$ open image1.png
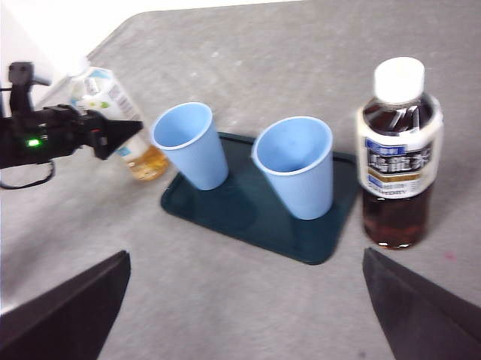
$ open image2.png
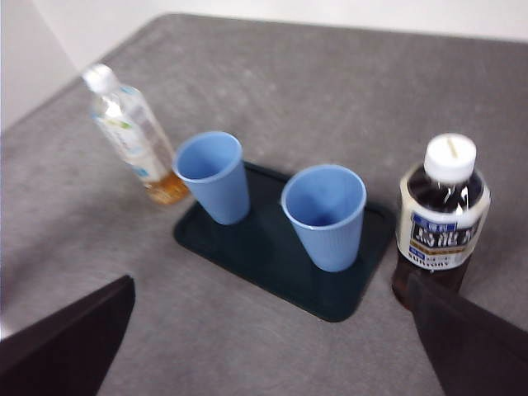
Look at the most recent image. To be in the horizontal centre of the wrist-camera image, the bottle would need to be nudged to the right.
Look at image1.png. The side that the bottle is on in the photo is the right.
